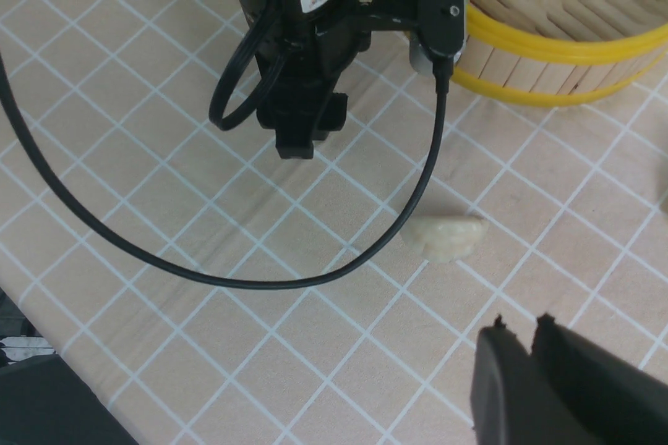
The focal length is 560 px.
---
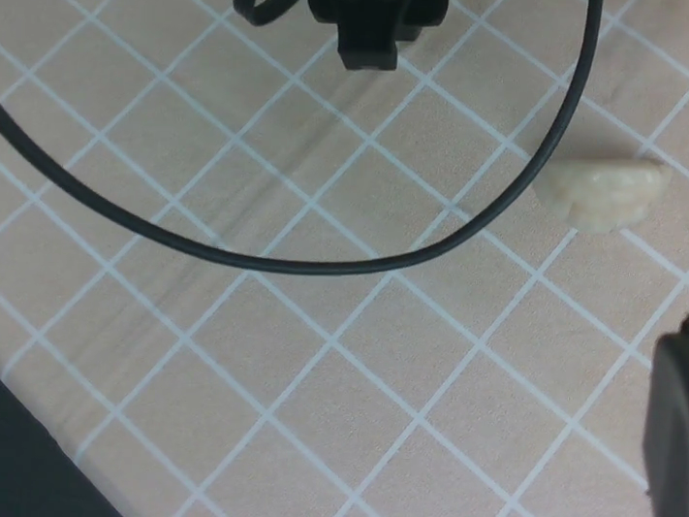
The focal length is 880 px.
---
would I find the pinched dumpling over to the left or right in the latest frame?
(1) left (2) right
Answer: 2
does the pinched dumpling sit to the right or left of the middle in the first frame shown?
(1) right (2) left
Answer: 1
